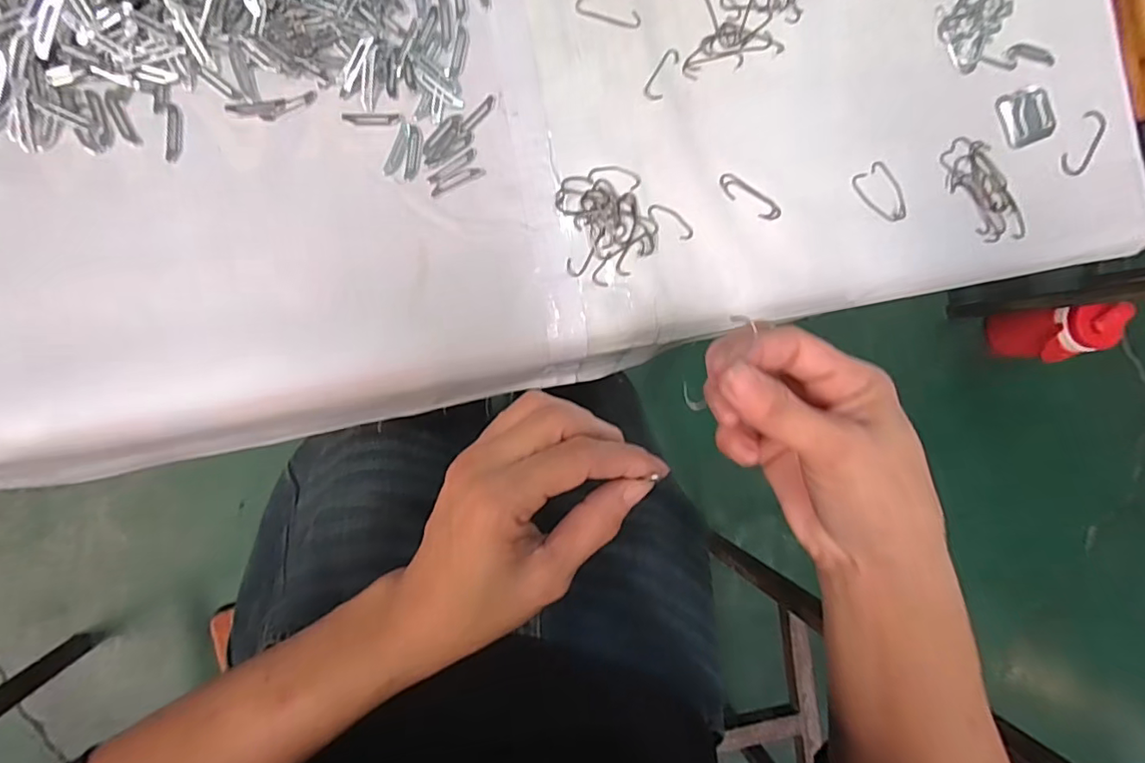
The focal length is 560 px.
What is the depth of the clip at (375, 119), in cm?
32.9
